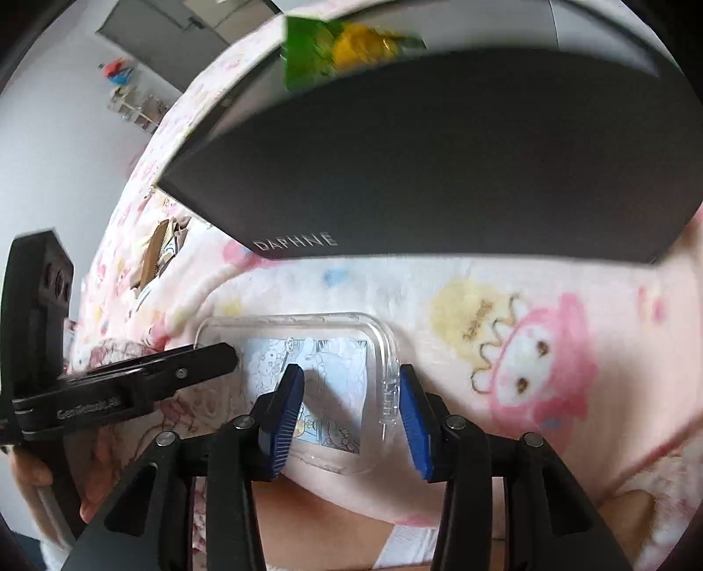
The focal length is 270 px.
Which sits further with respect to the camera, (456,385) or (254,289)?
(254,289)

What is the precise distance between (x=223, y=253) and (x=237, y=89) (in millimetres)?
152

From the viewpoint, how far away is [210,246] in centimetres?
24.5

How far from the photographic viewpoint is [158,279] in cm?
30.4

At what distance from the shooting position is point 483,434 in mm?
69

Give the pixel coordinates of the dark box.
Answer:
(439,166)

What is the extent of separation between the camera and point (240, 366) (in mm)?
172

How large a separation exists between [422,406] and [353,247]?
9.9cm

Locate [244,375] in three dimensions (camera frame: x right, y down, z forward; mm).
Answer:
(-70, 52, 169)

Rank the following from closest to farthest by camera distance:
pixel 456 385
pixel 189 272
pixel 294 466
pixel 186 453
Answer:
pixel 186 453
pixel 456 385
pixel 294 466
pixel 189 272

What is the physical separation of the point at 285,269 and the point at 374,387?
0.104 meters

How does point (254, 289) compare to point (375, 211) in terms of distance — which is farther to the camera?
point (254, 289)

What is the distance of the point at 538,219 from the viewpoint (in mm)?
93

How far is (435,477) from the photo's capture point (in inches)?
2.54

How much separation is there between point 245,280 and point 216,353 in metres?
0.067

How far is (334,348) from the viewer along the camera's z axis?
146 millimetres

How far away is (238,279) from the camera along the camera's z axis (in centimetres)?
20.6

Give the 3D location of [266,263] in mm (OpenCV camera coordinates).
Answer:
(-62, -27, 199)
